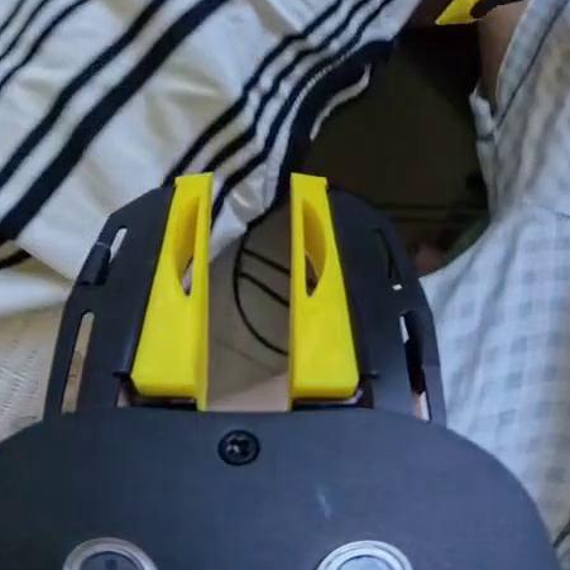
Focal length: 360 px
Which one is more in the foreground, point (71,257) or point (515,87)?
Answer: point (71,257)
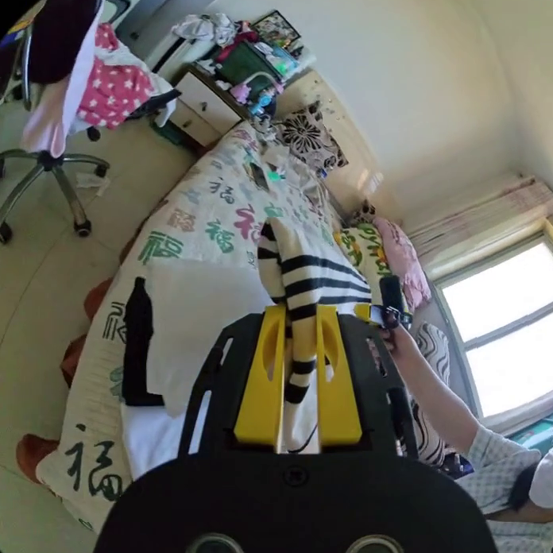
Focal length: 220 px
Which one is more in the foreground, point (311,114) or point (375,384)?
Answer: point (375,384)
